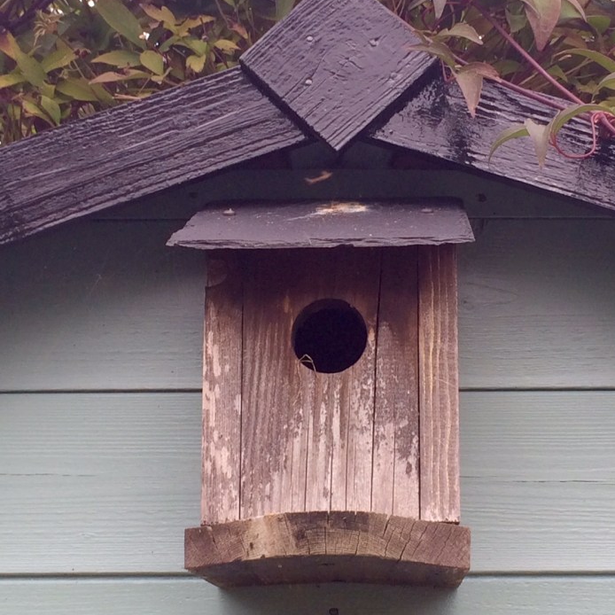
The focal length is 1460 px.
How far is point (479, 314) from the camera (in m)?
0.901
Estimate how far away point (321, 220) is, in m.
0.828
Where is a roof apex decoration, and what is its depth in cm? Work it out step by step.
Position in the image: (338, 59)
Edges: (251, 75), (419, 42)
Apparent size = √((419 − 251)² + (75 − 42)²) = 171 px
Physical size ≈ 9.9 cm
Depth = focal length × physical size / apparent size = 1460 × 9.9 / 171 = 84.5 cm
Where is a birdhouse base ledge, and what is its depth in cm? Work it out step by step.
Position in the image: (328, 548)
Edges: (184, 548), (469, 548)
Apparent size = 469 − 184 = 285 px
Physical size ≈ 14.9 cm
Depth = focal length × physical size / apparent size = 1460 × 14.9 / 285 = 76.3 cm
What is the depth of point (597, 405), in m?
0.882
